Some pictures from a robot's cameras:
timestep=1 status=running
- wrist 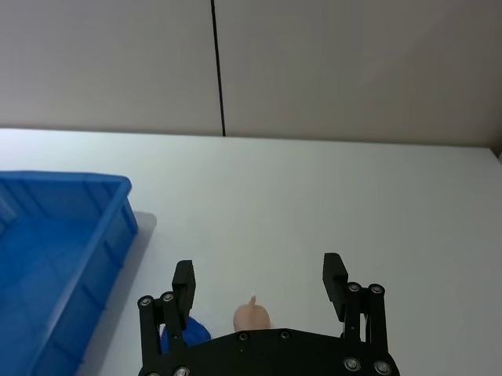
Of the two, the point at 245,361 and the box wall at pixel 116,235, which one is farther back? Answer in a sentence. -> Comparing how far the point at 245,361 and the box wall at pixel 116,235 are from the camera, the farther is the box wall at pixel 116,235.
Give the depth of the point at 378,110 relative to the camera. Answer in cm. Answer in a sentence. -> The point at 378,110 sits 45.1cm from the camera.
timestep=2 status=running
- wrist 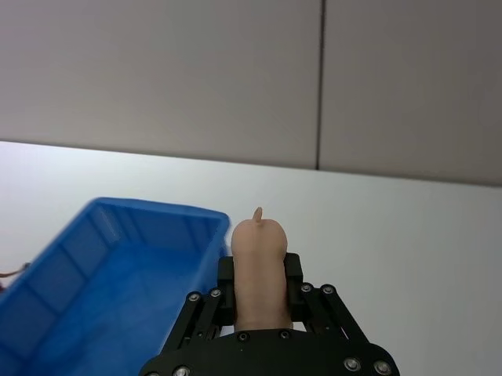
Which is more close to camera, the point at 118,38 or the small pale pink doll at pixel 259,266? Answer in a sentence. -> From the camera's viewpoint, the closer of the point at 118,38 and the small pale pink doll at pixel 259,266 is the small pale pink doll at pixel 259,266.
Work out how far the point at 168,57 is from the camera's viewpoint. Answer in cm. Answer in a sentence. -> The point at 168,57 sits 43.9cm from the camera.
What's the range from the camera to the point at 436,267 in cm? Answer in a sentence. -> The distance from the camera to the point at 436,267 is 33.0cm.
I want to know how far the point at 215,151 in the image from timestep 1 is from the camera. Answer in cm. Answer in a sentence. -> The camera sees the point at 215,151 in the image from timestep 1 at a depth of 47.7cm.
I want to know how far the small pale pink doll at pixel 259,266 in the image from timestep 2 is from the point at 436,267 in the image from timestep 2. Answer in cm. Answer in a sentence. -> The distance separating the small pale pink doll at pixel 259,266 in the image from timestep 2 and the point at 436,267 in the image from timestep 2 is roughly 26.7cm.
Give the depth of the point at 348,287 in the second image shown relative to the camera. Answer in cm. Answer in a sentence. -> From the lens, the point at 348,287 in the second image shown is about 32.5cm away.
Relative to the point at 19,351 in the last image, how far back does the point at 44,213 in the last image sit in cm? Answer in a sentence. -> How much farther the point at 44,213 in the last image is than the point at 19,351 in the last image from the camera: 18.5cm.
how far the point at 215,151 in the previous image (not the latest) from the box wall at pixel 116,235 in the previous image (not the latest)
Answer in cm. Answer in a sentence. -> distance from the point at 215,151 in the previous image (not the latest) to the box wall at pixel 116,235 in the previous image (not the latest) is roughly 20.8cm
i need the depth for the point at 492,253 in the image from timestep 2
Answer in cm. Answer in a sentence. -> Along the camera's viewing axis, the point at 492,253 in the image from timestep 2 is 33.5cm out.
